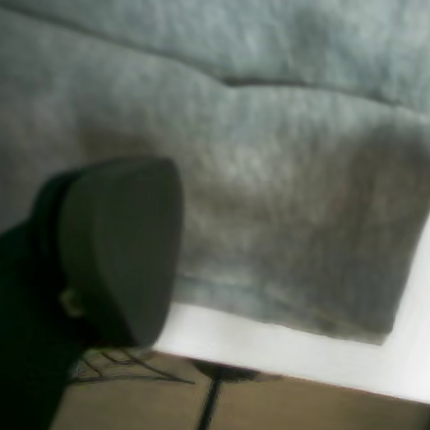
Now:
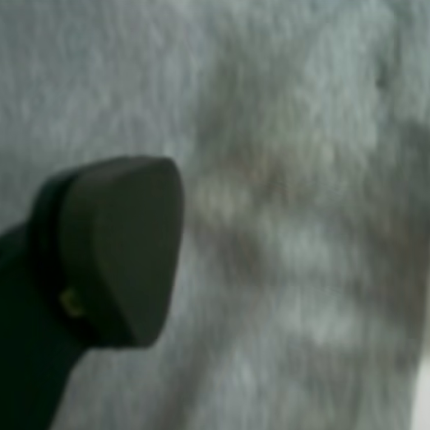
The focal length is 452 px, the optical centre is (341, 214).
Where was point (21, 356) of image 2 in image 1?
on the gripper
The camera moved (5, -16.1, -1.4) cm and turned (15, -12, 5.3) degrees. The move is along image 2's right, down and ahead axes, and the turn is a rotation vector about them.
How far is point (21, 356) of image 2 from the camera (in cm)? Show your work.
Same point in image 1: it moves with the camera, so can't triangulate
Depth ≈ 6.3 cm
